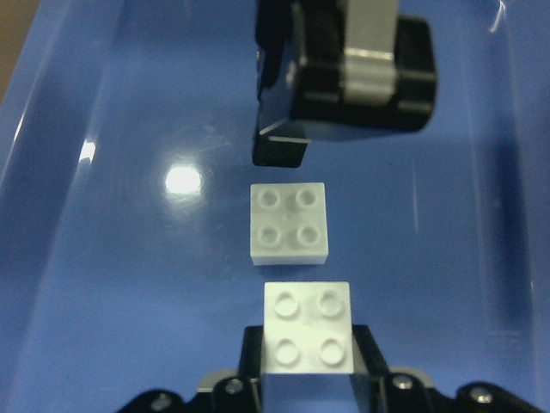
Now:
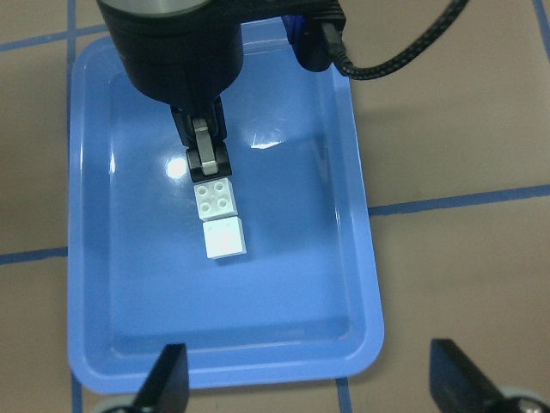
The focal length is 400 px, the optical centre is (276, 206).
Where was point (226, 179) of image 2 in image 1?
[322, 186]
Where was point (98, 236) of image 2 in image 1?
[26, 247]
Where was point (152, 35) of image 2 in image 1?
moved
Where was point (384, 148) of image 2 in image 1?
out of view
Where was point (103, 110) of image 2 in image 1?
[105, 21]
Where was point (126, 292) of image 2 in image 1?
[54, 382]
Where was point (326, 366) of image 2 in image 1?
out of view
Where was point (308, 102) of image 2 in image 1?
[485, 82]
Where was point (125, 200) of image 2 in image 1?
[103, 188]
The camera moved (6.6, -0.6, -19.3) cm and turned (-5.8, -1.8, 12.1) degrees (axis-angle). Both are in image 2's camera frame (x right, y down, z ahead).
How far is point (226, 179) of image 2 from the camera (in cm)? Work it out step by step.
Match in image 1: (322, 186)
Lens distortion: small
Corrected for the turn = (322, 186) rotated by (5.8, 1.8, -12.1) degrees = (326, 134)
Shift in x = 326 - 226 = 100 px
Pixels from centre = 326 - 276 = 50 px
Depth = (focal length × move right - pixels from centre × move ahead) / shift = (400 × 6.6 - 50 × (-19.3)) / 100 = (2640 - (-965)) / 100 = 3605 / 100 = 36.0 cm
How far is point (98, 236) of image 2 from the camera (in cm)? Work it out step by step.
Match in image 1: (26, 247)
Lens distortion: small
Corrected for the turn = (26, 247) rotated by (5.8, 1.8, -12.1) degrees = (55, 255)
Shift in x = 55 - 98 = -43 px
Pixels from centre = 55 - 276 = -221 px
Depth = (focal length × move right - pixels from centre × move ahead) / shift = (400 × 6.6 - (-221) × (-19.3)) / (-43) = (2640 - 4265.3) / (-43) = -1625.3 / (-43) = 37.8 cm
